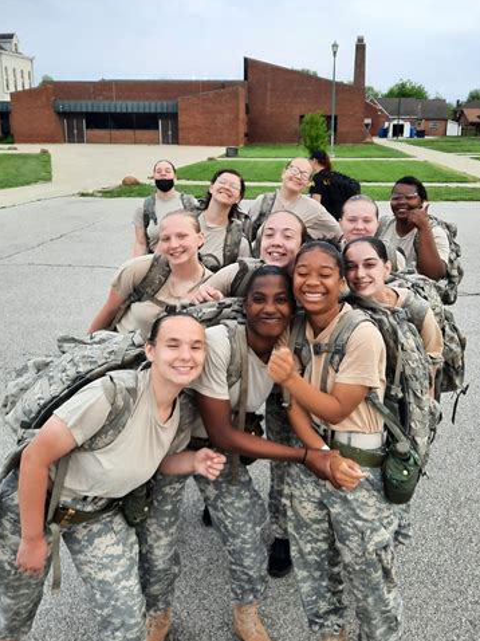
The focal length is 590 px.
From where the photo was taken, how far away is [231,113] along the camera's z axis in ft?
138

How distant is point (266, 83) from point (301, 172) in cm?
4403

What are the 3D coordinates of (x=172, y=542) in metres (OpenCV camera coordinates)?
(-0.28, 0.91, 2.52)

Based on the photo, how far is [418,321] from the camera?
2.75 meters

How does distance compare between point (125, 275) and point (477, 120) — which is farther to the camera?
point (477, 120)

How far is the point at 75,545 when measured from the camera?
225 cm

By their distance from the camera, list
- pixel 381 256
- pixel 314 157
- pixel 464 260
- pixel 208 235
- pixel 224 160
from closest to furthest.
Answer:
pixel 381 256
pixel 208 235
pixel 314 157
pixel 464 260
pixel 224 160

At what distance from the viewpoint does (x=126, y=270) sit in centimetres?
308

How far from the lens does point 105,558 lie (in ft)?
7.29

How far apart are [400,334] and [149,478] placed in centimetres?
111

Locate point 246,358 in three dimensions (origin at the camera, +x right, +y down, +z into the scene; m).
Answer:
(0.02, 0.15, 2.35)

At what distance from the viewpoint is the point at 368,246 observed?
8.33 feet

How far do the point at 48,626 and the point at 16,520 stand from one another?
2.65 feet

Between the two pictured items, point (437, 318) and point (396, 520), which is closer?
point (396, 520)

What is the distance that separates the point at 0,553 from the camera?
2.25 metres

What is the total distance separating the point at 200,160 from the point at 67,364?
29619 mm

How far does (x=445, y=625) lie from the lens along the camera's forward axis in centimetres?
269

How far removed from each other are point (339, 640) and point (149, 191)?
54.4 feet

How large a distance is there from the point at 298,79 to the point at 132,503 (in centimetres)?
4592

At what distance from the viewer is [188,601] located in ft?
9.45

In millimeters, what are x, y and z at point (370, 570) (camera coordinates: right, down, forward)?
(490, 933, 2282)

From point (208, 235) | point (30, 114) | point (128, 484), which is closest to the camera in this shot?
point (128, 484)
